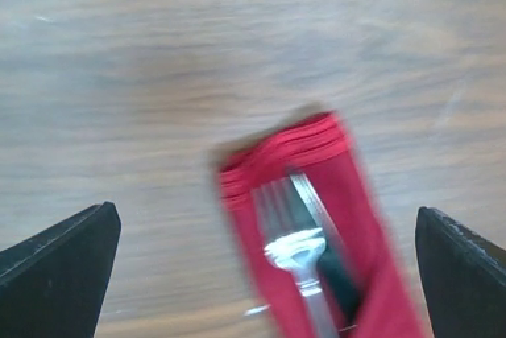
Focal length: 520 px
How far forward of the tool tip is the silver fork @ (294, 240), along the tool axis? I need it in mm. 65 mm
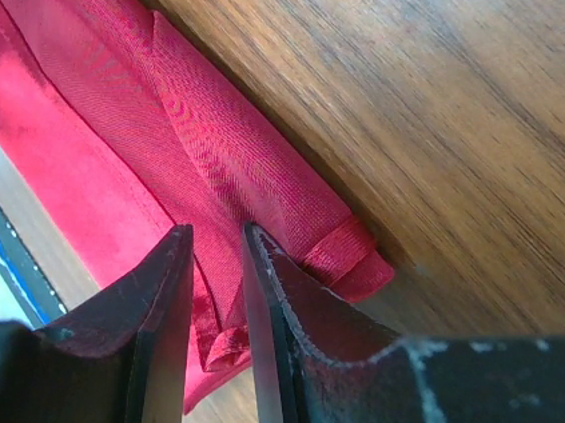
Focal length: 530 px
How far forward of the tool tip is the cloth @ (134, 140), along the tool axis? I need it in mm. 40 mm
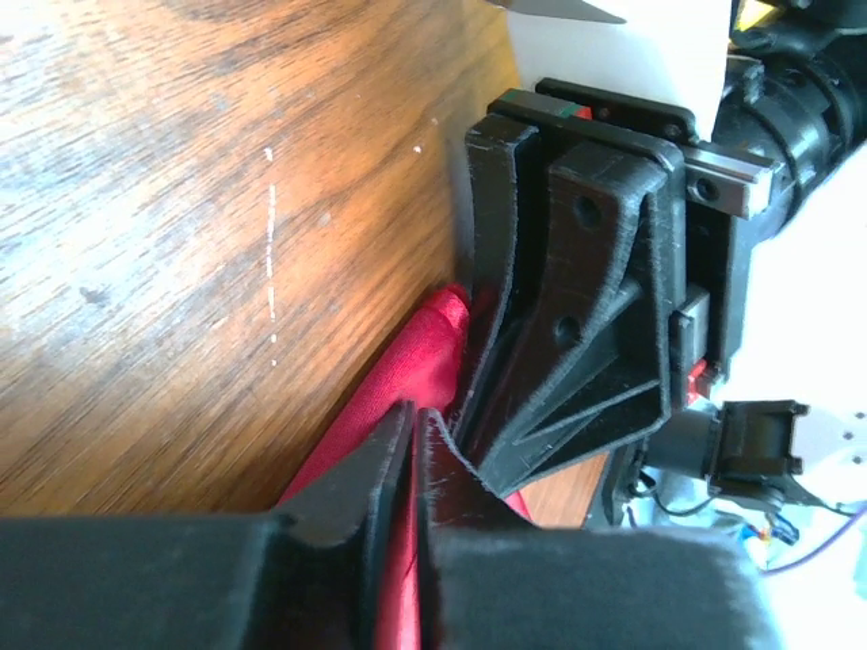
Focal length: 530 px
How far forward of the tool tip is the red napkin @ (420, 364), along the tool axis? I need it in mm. 10 mm
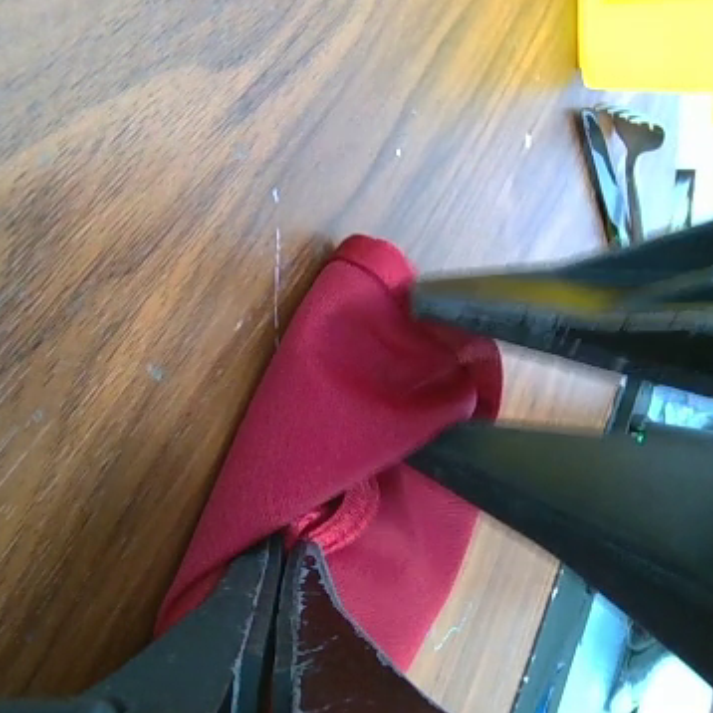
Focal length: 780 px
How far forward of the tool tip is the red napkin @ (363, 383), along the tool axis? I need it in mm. 25 mm
